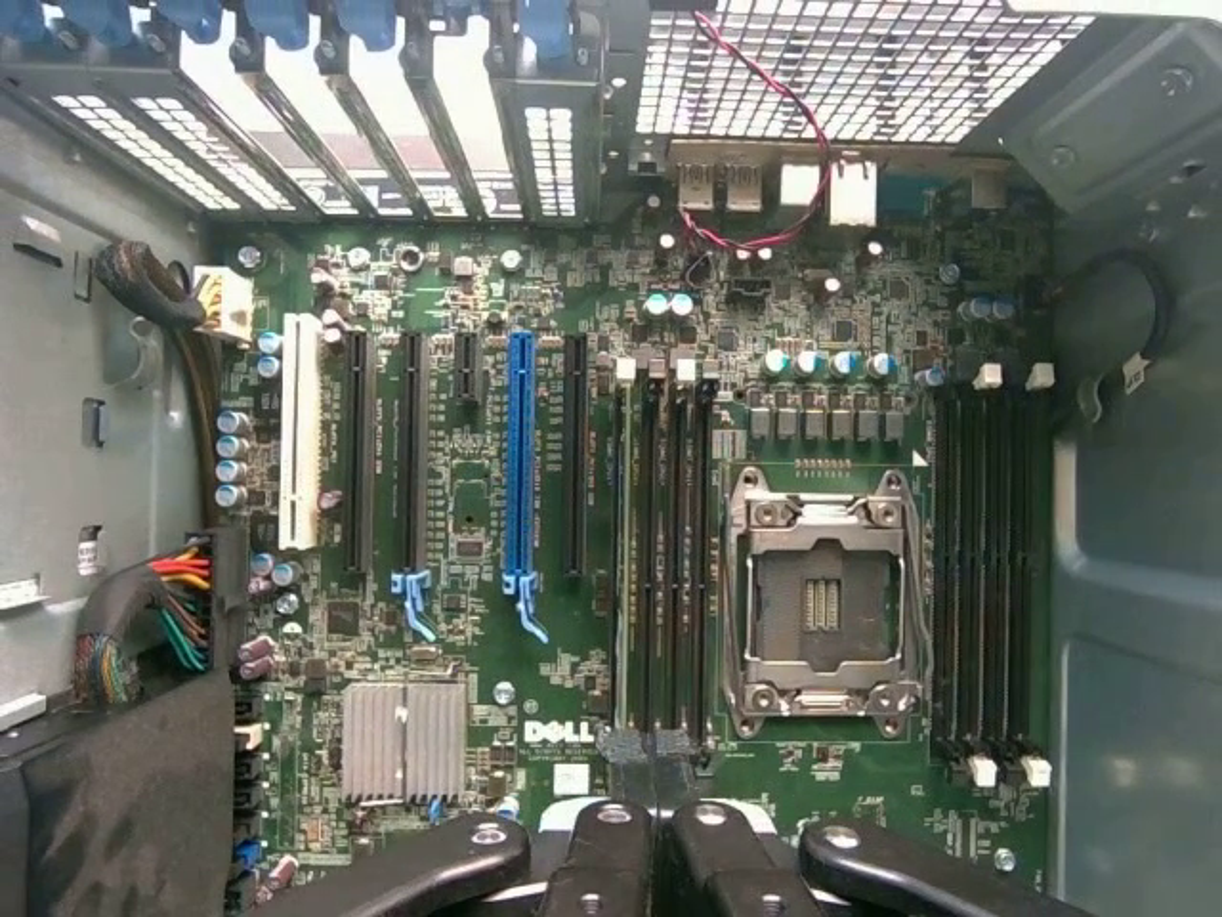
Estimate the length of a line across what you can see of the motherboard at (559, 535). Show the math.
Actual span ≈ 30.2 cm
Edge pixels: (251, 535), (1037, 535)
Span in the image = 1037 − 251 = 786 px
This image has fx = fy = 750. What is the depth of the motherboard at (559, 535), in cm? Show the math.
Depth = focal length × actual span / span in the image = 750 × 30.2 / 786 = 28.8 cm
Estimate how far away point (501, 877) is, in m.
0.082
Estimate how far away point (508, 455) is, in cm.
28.2
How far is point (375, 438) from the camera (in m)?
0.288
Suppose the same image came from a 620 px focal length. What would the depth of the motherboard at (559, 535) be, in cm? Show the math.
Depth = focal length × actual span / span in the image = 620 × 30.2 / 786 = 23.8 cm
